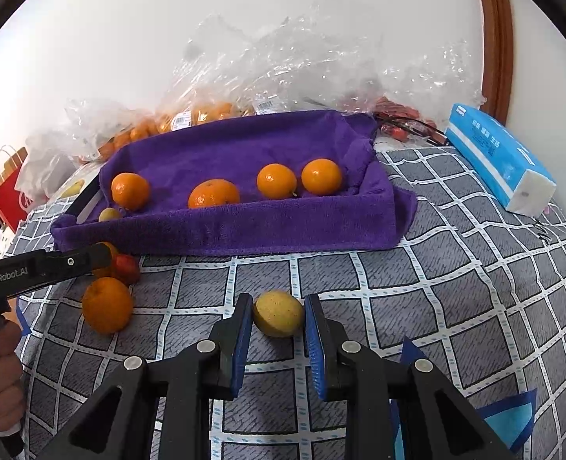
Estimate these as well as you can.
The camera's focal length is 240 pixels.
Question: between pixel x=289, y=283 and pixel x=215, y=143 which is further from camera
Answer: pixel x=215, y=143

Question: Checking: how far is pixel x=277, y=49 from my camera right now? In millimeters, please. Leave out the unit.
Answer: 311

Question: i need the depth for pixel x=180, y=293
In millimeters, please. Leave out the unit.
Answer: 153

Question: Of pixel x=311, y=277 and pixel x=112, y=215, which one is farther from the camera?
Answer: pixel x=112, y=215

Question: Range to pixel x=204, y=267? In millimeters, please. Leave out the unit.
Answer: 169

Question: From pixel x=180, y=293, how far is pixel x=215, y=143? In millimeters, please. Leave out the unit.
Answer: 232

